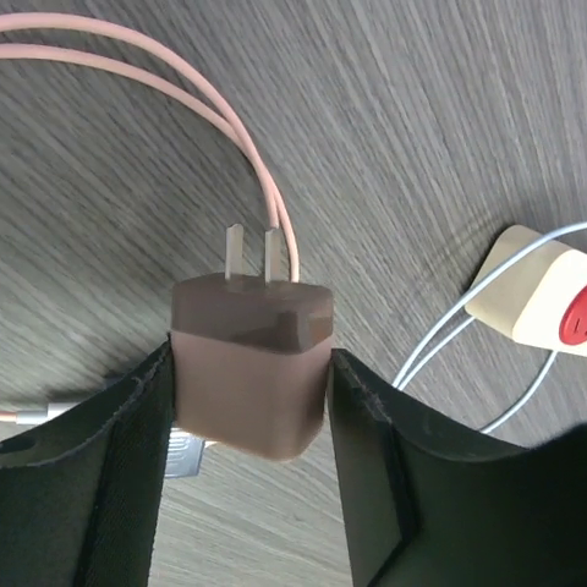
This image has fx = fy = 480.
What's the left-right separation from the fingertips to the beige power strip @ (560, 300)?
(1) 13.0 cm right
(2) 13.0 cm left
(1)
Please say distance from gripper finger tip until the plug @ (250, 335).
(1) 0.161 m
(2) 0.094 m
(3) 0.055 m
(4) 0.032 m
(4)
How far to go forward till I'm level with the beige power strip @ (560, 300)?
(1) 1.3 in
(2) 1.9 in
(2)
